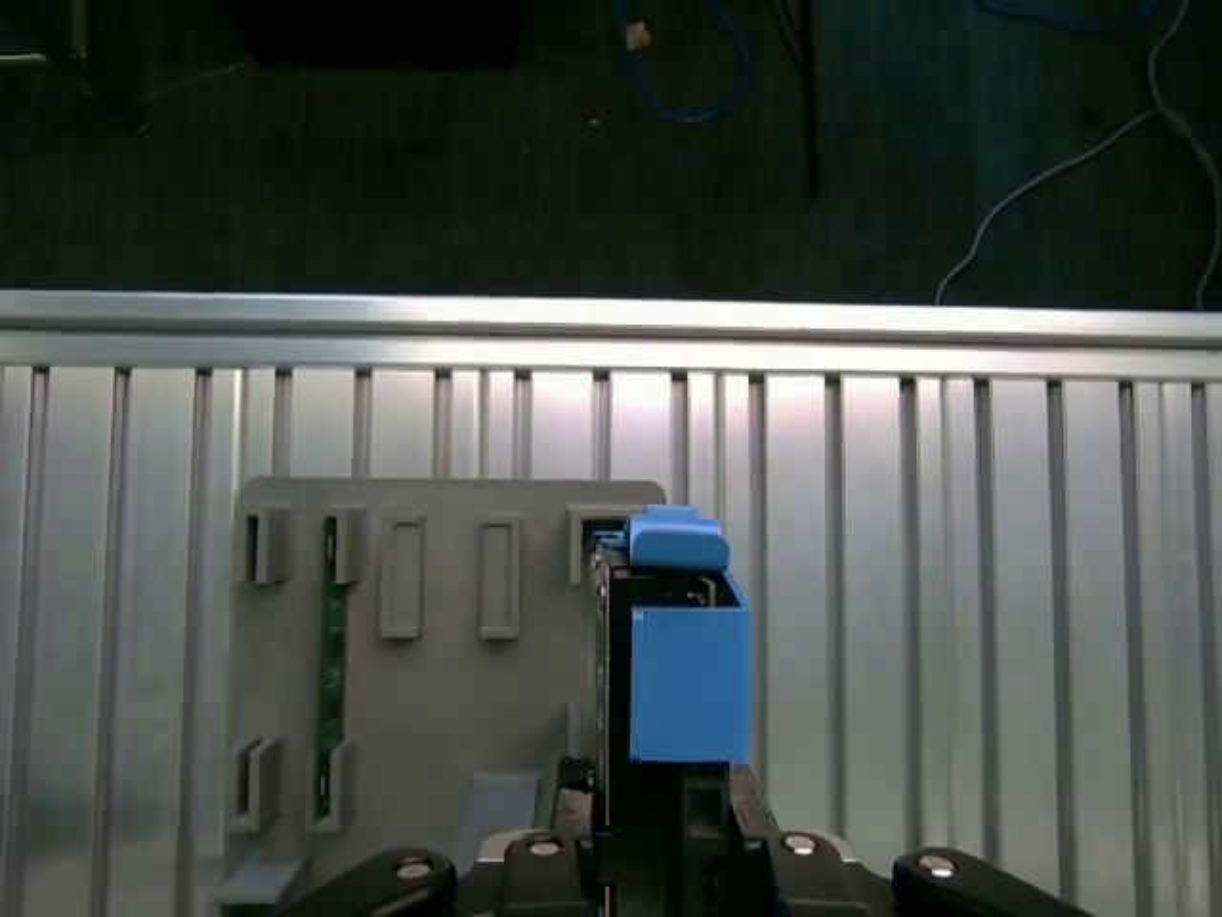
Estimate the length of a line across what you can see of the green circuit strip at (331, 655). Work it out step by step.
True size ≈ 13.2 cm
Endpoints: (327, 815), (336, 522)
Apparent size = √((336 − 327)² + (815 − 522)²) = 293 px
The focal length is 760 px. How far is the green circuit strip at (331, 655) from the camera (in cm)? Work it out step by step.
Depth = focal length × true size / apparent size = 760 × 13.2 / 293 = 34.2 cm
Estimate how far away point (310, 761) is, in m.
0.333
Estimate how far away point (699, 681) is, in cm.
11.7
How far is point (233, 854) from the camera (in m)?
0.351
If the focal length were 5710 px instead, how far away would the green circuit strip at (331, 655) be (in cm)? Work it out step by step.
Depth = focal length × true size / apparent size = 5710 × 13.2 / 293 = 257.2 cm
